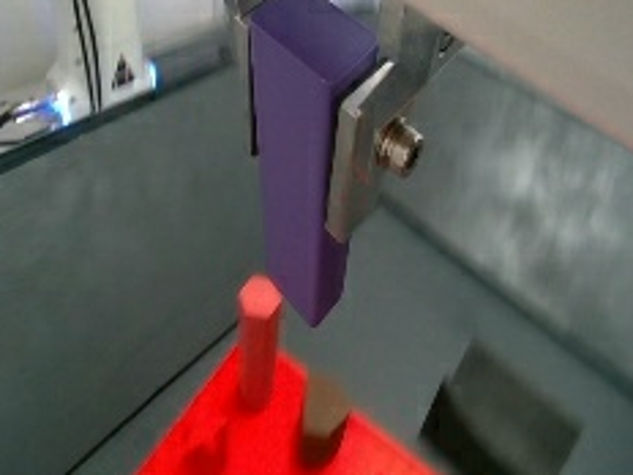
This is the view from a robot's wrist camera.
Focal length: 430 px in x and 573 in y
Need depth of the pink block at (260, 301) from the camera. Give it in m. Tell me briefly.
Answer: Approximately 0.328m.
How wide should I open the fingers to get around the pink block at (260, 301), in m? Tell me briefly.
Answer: roughly 0.026m
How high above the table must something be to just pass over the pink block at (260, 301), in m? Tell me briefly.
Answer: It reaches 0.150m.
